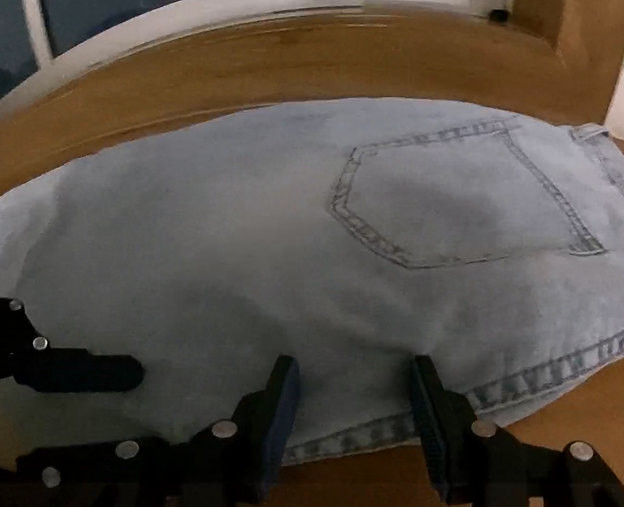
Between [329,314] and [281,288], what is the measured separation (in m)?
0.026

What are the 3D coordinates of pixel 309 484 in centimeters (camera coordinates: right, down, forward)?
(-0.3, 9.3, 11.1)

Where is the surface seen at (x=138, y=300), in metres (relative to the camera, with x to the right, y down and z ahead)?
(-0.091, 0.023, 0.156)

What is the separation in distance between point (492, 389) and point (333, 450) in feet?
0.210

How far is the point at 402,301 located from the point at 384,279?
0.014 m

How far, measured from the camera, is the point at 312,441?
10.9 centimetres

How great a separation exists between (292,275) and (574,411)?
15.2 centimetres

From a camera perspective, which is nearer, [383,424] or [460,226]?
[383,424]

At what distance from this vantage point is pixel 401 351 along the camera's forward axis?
124 millimetres

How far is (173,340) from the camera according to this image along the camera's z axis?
0.140 meters

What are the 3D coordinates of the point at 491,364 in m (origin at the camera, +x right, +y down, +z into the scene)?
(0.069, 0.043, 0.111)

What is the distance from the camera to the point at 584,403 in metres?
0.107

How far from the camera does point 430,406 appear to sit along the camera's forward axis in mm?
86

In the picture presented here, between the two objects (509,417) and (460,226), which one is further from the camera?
(460,226)

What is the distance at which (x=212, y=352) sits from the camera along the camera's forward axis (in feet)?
0.444

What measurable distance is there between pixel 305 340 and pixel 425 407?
0.059 meters

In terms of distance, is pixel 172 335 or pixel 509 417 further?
pixel 172 335

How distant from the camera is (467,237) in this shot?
0.503ft

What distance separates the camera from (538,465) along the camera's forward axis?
5.5cm

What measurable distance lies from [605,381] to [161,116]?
1.496ft

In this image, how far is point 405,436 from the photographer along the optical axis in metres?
0.105
